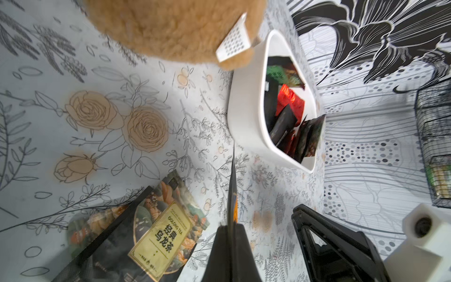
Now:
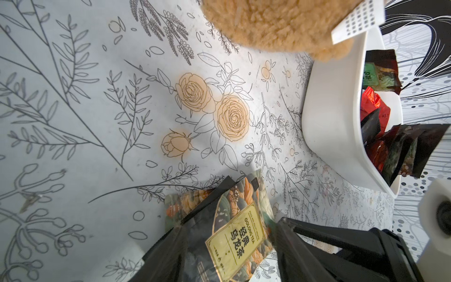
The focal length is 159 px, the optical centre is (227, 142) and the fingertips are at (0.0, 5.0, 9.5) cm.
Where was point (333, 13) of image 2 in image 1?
[211, 36]
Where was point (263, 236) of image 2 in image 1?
[190, 224]
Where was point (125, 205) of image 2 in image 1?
[11, 245]
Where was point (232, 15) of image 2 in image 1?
[123, 30]
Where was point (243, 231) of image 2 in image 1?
[169, 228]
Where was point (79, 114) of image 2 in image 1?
out of view
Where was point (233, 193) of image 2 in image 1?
[151, 200]
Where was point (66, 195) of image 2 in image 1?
out of view
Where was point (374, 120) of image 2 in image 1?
[286, 113]
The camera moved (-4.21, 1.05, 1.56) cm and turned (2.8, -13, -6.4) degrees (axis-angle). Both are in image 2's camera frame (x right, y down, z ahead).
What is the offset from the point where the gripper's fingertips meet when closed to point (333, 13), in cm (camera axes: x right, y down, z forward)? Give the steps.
In image 1: (211, 36)
Lens distortion: small
With the camera's turn undone = (211, 36) rotated by (-2.8, 13, 6.4) degrees = (258, 47)
Disparity in x = 258 − 333 = -75 px
Pixels from centre = 258 − 227 = 31 px
Depth = (focal length × move right − pixels from centre × move ahead) / disparity = (159 × (-4.21) − 31 × 1.56) / (-75) = (-669.39 − 48.36) / (-75) = -717.75 / (-75) = 9.6 cm
Right of the camera ≈ 6.4 cm
Down from the camera ≈ -7.3 cm
From the fingertips = (right, down, depth) − fingertips = (6.4, -7.3, 9.6) − (0.0, 5.0, 9.5) = (6.4, -12.3, 0.1) cm
Between the fingers? no
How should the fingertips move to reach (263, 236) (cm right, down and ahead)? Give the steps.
In image 1: (190, 224)
Lens distortion: small
With the camera's turn undone = (190, 224) rotated by (-2.8, 13, 6.4) degrees = (217, 229)
Disparity in x = 217 − 263 = -46 px
Pixels from centre = 217 − 227 = -10 px
Depth = (focal length × move right − pixels from centre × move ahead) / disparity = (159 × (-4.21) − (-10) × 1.56) / (-46) = (-669.39 − (-15.6)) / (-46) = -653.79 / (-46) = 14.2 cm
Right of the camera ≈ 3.2 cm
Down from the camera ≈ 7.9 cm
From the fingertips = (right, down, depth) − fingertips = (3.2, 7.9, 14.2) − (0.0, 5.0, 9.5) = (3.2, 2.9, 4.7) cm
Between the fingers? no
